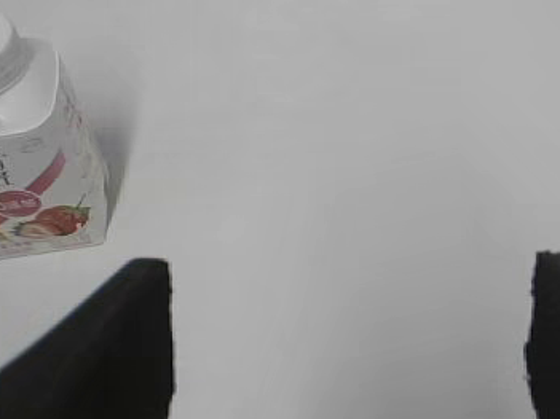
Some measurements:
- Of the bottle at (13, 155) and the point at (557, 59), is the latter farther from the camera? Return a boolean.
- true
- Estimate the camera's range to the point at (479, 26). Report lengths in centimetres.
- approx. 46.6 cm
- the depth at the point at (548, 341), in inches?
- approx. 4.3 in
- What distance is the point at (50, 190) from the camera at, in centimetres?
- approx. 35.3 cm
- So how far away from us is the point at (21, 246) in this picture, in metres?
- approx. 0.389 m
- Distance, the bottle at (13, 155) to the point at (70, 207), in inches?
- approx. 1.8 in
